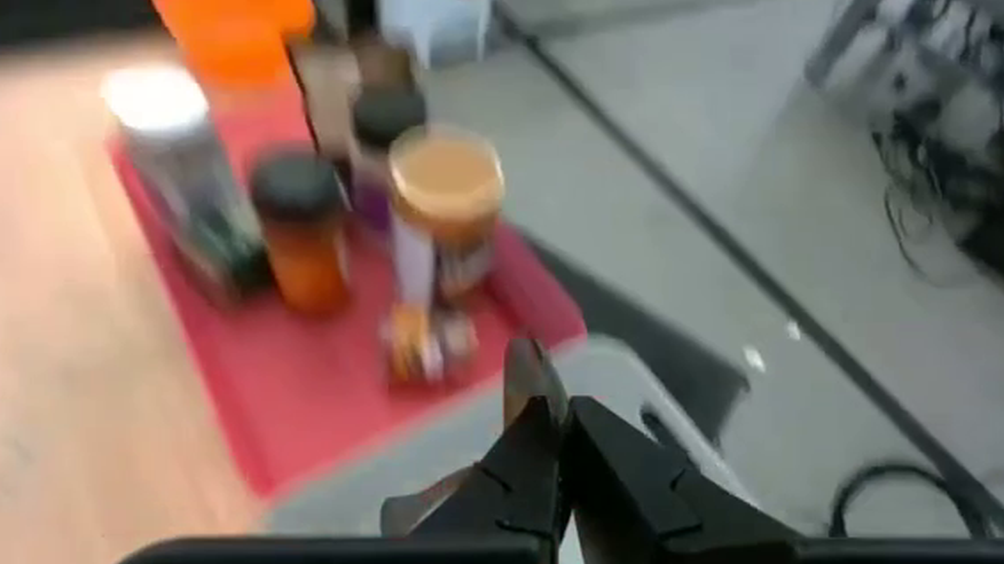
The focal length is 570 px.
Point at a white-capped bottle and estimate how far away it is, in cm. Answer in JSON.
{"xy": [174, 149], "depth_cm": 30.5}
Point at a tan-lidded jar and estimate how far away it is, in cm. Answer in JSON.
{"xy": [446, 185], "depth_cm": 29.2}
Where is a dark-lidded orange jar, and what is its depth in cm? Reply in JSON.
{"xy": [304, 229], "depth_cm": 29.6}
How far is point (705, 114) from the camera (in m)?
2.086
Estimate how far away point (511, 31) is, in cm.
221.7
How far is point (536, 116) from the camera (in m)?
1.932
